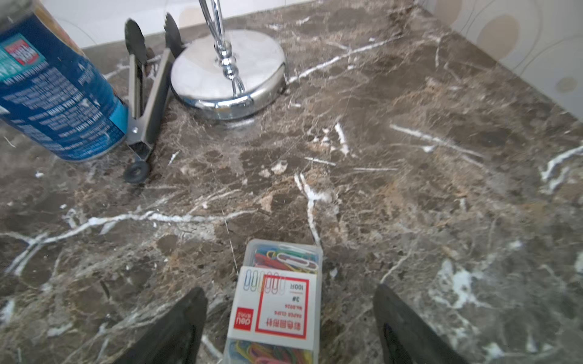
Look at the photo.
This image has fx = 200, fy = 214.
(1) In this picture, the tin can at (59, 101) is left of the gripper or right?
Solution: Left
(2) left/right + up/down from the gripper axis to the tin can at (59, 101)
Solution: Left 19.3cm; up 6.7cm
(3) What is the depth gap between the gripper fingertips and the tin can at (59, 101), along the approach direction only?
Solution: 11.4cm
